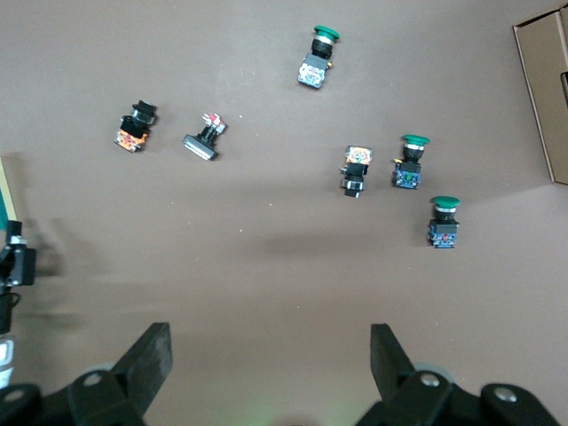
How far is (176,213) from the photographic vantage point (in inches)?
22.41

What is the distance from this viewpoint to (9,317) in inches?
21.64

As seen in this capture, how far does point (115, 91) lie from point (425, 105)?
0.471m

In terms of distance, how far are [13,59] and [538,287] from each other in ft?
3.004

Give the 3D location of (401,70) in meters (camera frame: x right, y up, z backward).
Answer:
(0.168, 0.210, -0.499)

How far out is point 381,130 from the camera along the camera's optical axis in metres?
0.521

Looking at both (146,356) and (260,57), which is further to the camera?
(260,57)

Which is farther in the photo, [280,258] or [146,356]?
[280,258]

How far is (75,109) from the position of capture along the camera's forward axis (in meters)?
0.535

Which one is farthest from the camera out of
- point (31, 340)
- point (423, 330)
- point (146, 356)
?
point (31, 340)

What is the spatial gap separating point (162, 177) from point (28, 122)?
0.228 m

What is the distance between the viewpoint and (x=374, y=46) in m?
0.493

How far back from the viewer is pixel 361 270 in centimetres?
57.9

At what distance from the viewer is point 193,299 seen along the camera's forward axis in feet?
1.991

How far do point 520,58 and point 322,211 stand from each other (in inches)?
14.15

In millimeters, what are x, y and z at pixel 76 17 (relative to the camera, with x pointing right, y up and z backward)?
(-309, 291, -502)

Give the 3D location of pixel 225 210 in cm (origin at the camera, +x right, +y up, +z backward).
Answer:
(-9.9, 0.6, -56.4)

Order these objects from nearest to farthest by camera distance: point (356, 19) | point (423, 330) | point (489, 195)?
point (356, 19)
point (489, 195)
point (423, 330)

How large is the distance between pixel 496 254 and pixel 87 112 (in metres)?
0.697

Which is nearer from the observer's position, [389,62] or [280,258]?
[389,62]

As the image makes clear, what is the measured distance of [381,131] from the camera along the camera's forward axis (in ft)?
1.710

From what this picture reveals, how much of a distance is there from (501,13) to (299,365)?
64.1 centimetres

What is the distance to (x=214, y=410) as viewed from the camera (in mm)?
664
